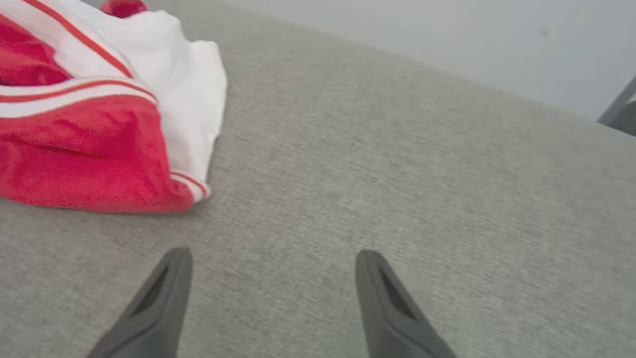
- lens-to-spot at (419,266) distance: 18.2 cm
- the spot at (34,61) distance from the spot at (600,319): 26.7 cm
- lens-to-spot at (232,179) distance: 19.7 cm
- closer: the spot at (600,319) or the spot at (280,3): The spot at (600,319)
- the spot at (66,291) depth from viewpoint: 15.0 cm
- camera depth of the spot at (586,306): 18.5 cm
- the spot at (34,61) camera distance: 17.6 cm
